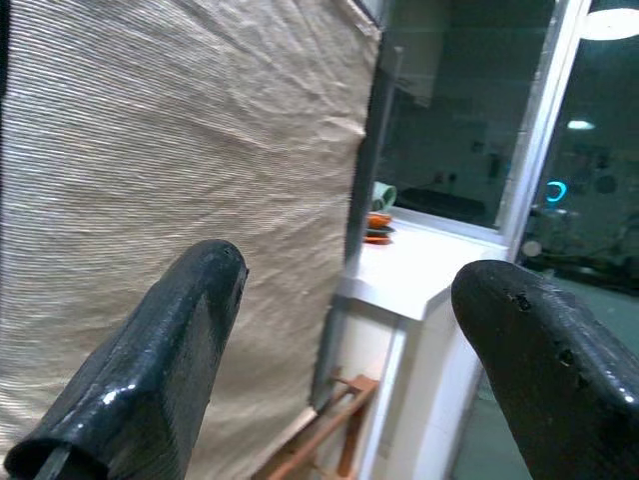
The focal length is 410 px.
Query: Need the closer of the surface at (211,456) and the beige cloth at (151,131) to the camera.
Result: the beige cloth at (151,131)
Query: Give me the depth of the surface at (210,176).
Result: roughly 25.8 cm
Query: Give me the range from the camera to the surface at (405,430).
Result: roughly 89.9 cm
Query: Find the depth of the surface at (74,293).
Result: roughly 20.7 cm
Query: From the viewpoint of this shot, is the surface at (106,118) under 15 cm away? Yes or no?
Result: no
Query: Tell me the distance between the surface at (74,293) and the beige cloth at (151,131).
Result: roughly 9.3 cm
